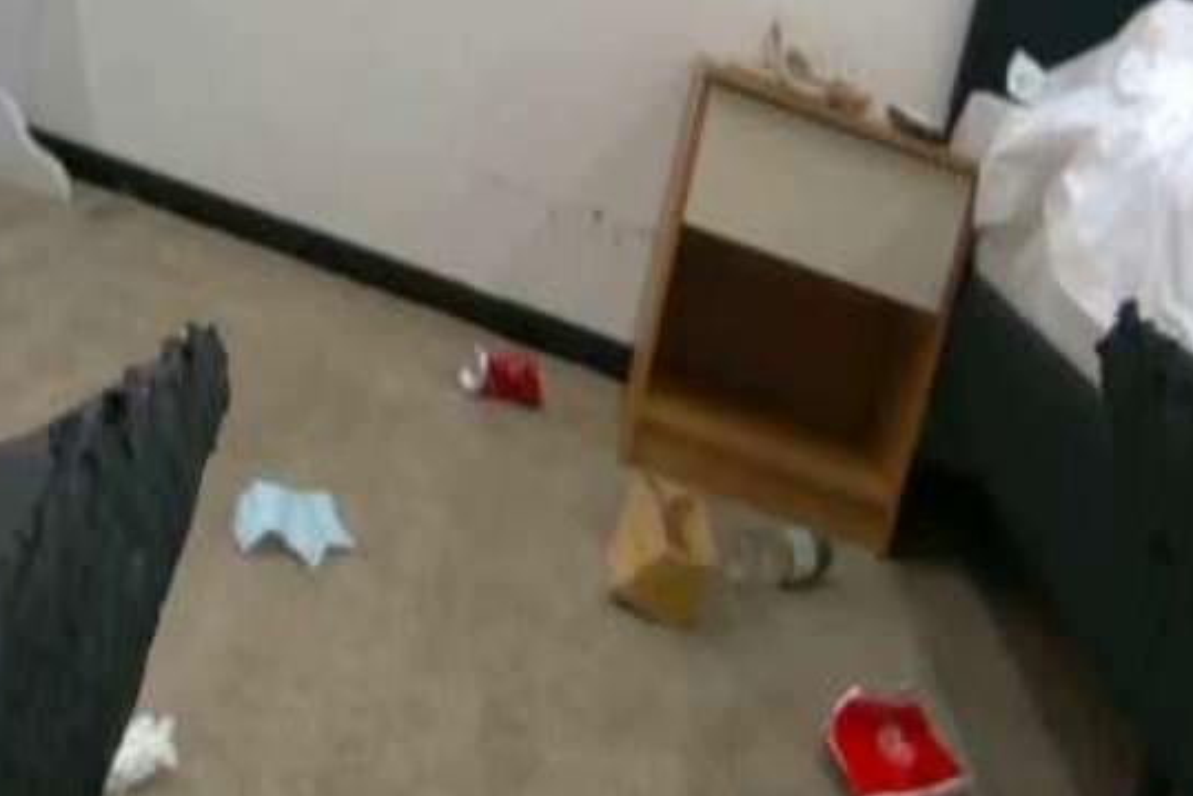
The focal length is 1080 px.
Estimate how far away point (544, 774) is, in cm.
91.9
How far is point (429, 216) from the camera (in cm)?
179.3
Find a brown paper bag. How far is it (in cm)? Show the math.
Location: (659, 555)
Edge pixels: (644, 615), (682, 487)
Apparent size = √((682 − 644)² + (615 − 487)²) = 134 px
Physical size ≈ 15.5 cm
Distance = focal length × physical size / apparent size = 1080 × 15.5 / 134 = 124.9 cm
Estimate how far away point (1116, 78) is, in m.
1.30
